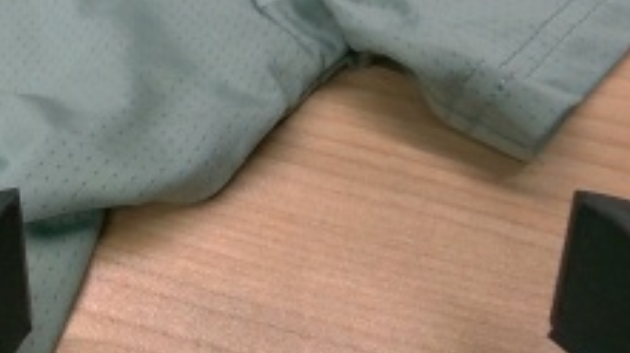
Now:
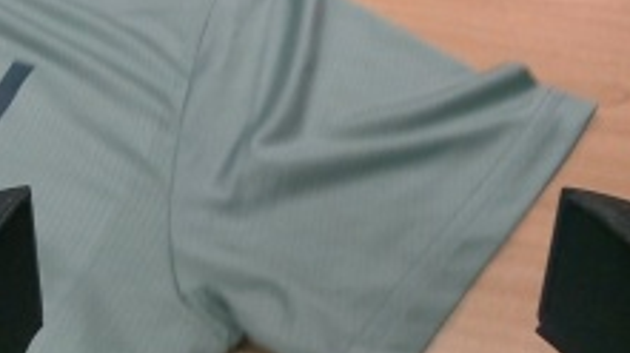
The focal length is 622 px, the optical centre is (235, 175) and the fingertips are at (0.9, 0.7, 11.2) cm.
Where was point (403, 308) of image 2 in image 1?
[560, 44]
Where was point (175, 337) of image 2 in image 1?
[249, 53]
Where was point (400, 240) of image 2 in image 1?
out of view
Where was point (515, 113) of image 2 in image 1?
out of view
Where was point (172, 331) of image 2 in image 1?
[246, 47]
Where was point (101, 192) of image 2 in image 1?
out of view
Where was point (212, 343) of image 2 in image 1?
[300, 58]
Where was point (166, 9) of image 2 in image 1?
out of view
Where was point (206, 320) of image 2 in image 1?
[292, 34]
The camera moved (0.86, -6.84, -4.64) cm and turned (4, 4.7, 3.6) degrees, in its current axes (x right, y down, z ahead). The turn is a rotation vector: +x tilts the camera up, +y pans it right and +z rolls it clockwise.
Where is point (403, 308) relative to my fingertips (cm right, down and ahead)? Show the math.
Same point in image 1: (560, 44)
Lens distortion: small
With the camera's turn undone = (560, 44) rotated by (-4, -4.7, -3.6) degrees = (487, 75)
Shift in y = 75 - 308 = -233 px
Pixels from centre = 75 - 175 = -100 px
Depth = (focal length · move down - pixels from centre · move ahead) / shift = (622 · (-6.84) - (-100) · (-4.64)) / (-233) = (-4254.48 - 464) / (-233) = -4718.48 / (-233) = 20.3 cm
Right of the camera = (x - centre x) · depth / focal length = (403 - 235) · 20.3 / 622 = 5.5 cm
Down from the camera = (y - centre y) · depth / focal length = (308 - 175) · 20.3 / 622 = 4.3 cm
Offset = (right, down, depth) - fingertips = (5.5, 4.3, 20.3) - (0.9, 0.7, 11.2) = (4.6, 3.6, 9.1) cm
Is that point where the fingertips would close? no
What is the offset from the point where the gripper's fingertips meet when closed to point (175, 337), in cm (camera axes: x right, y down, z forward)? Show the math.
Same point in image 1: (249, 53)
Lens distortion: small
With the camera's turn undone = (249, 53) rotated by (-4, -4.7, -3.6) degrees = (192, 98)
Shift in y = 98 - 337 = -239 px
Pixels from centre = 98 - 175 = -77 px
Depth = (focal length · move down - pixels from centre · move ahead) / shift = (622 · (-6.84) - (-77) · (-4.64)) / (-239) = (-4254.48 - 357.28) / (-239) = -4611.76 / (-239) = 19.3 cm
Right of the camera = (x - centre x) · depth / focal length = (175 - 235) · 19.3 / 622 = -1.9 cm
Down from the camera = (y - centre y) · depth / focal length = (337 - 175) · 19.3 / 622 = 5.0 cm
Offset = (right, down, depth) - fingertips = (-1.9, 5.0, 19.3) - (0.9, 0.7, 11.2) = (-2.8, 4.3, 8.1) cm
Is that point where the fingertips would close? no
